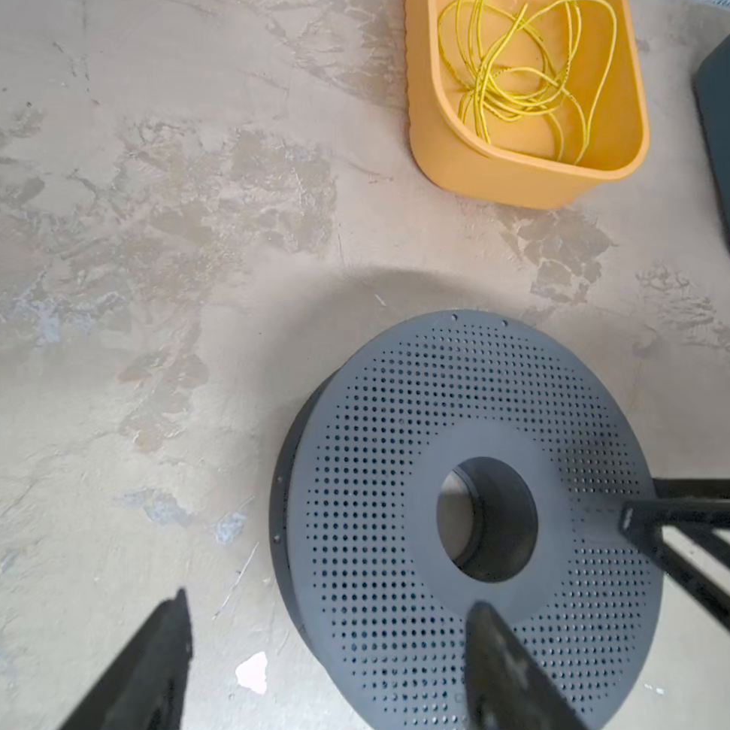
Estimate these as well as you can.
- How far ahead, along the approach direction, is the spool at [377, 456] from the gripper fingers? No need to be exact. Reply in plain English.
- About 13 cm.
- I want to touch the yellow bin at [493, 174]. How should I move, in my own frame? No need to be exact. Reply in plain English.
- You'd move 11 cm to the right, 3 cm up and 28 cm forward.
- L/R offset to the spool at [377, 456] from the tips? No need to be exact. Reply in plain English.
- 3 cm to the right, approximately.
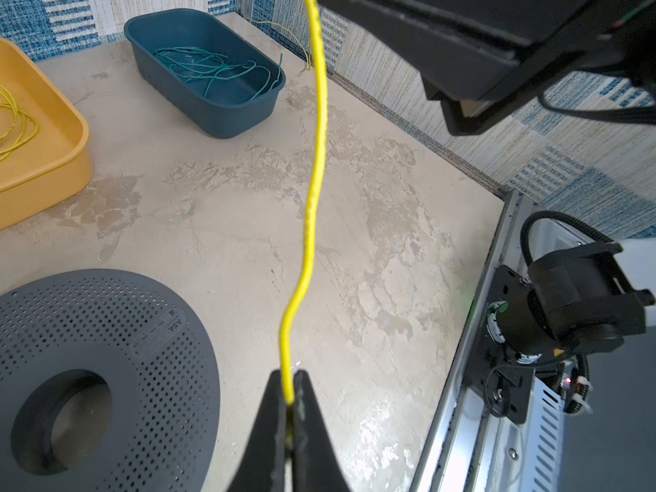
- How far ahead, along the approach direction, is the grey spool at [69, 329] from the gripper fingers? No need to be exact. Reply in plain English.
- About 10 cm.
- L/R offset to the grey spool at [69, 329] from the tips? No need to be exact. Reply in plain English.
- 16 cm to the left, approximately.
